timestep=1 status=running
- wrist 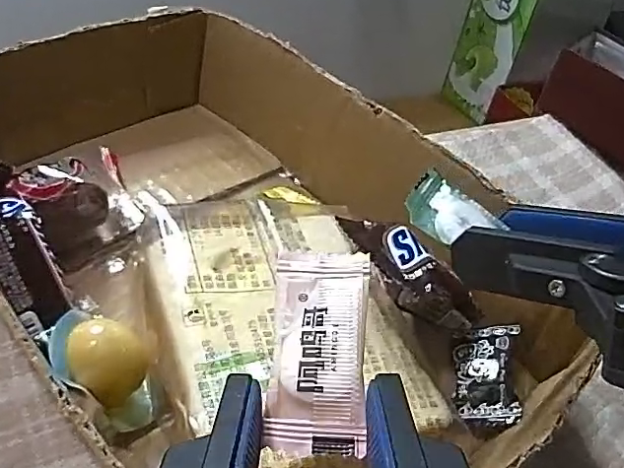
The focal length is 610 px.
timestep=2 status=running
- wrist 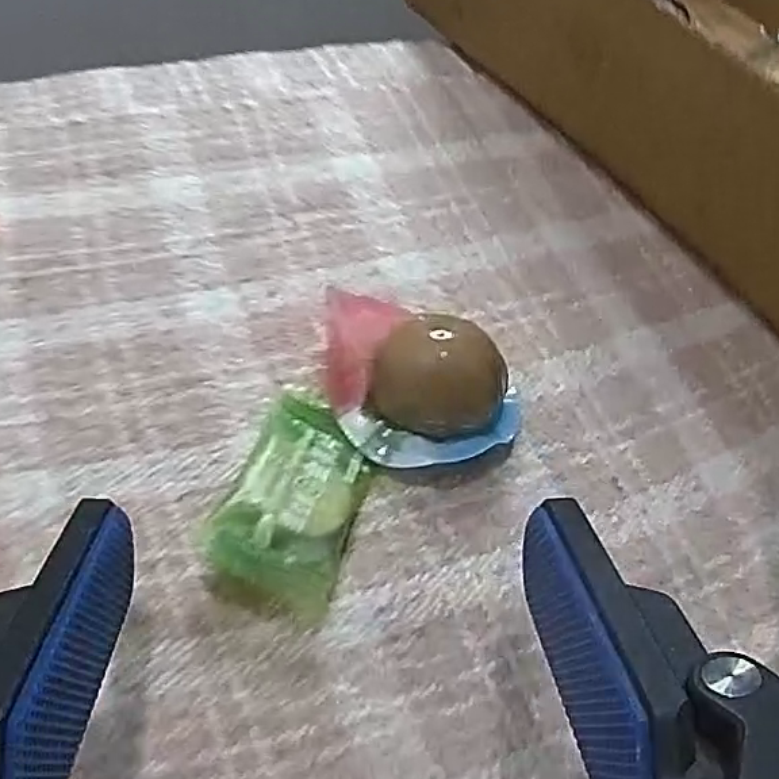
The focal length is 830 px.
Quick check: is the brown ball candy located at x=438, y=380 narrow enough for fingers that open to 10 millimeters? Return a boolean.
False
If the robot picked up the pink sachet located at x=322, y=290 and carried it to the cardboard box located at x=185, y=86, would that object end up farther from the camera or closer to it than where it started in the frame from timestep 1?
Farther.
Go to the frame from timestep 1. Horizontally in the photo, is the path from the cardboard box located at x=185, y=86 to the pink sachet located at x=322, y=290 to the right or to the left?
Right.
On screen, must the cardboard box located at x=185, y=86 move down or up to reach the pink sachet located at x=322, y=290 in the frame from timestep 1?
Down.
